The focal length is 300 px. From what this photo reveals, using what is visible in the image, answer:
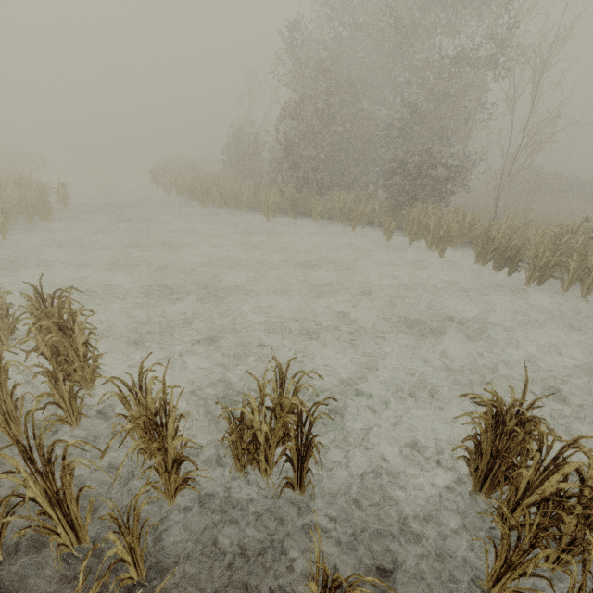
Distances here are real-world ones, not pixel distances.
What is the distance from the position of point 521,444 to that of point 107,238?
51.1 ft

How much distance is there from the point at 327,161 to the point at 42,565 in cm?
2136

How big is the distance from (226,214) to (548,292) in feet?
54.3

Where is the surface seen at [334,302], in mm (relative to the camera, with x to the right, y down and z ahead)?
(1175, 184, 9062)

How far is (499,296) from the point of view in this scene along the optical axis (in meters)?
9.95

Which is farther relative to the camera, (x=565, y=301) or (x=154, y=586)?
(x=565, y=301)

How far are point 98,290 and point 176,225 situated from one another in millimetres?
7868

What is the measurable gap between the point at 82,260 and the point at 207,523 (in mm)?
10892

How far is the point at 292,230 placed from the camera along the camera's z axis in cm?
1634

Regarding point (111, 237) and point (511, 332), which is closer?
point (511, 332)

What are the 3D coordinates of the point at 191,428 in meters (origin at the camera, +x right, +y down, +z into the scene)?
(-1.71, 2.15, 4.83)

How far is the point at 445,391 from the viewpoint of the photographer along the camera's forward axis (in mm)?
5859

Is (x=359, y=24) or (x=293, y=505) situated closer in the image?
(x=293, y=505)

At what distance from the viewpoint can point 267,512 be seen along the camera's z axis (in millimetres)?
3750

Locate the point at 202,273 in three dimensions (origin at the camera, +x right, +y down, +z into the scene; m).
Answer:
(-3.35, -0.81, 10.57)

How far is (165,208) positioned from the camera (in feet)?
63.7

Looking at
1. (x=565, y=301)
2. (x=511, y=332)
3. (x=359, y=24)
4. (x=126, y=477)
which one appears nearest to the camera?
(x=126, y=477)

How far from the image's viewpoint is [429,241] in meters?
13.9

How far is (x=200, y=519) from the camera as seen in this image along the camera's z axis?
12.0 ft

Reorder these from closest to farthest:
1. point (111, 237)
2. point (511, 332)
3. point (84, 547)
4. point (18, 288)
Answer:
1. point (84, 547)
2. point (511, 332)
3. point (18, 288)
4. point (111, 237)

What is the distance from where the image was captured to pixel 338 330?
25.2 ft
